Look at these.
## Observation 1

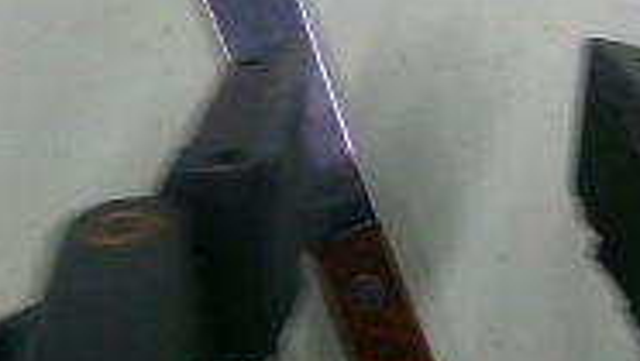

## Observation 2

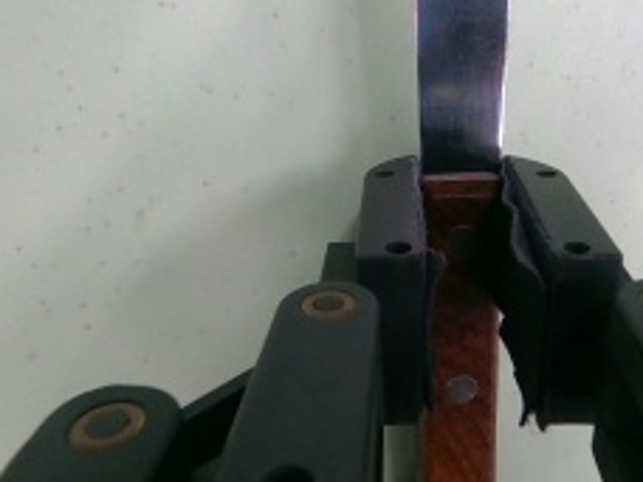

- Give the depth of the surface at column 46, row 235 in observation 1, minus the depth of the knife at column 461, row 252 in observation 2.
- 1.2 in.
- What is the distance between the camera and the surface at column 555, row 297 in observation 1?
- 5.4 in.
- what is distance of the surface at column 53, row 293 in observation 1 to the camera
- 2.6 in.
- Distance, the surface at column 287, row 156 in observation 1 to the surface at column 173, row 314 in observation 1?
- 1.0 in.
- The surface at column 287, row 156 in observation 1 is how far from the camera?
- 3.2 in.
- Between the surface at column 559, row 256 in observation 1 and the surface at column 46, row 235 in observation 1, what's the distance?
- 3.5 in.
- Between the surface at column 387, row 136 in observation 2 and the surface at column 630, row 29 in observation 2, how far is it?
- 2.2 in.
